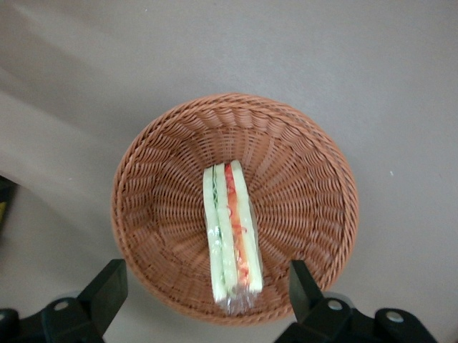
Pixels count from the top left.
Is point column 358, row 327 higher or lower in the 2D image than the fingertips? Point column 358, row 327 is lower in the 2D image.
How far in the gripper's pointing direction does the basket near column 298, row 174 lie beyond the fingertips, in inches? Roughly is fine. 8 inches forward.
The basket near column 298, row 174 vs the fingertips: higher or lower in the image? The basket near column 298, row 174 is higher in the image.
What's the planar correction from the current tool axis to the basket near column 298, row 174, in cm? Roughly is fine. It's 10 centimetres right and 2 centimetres up.
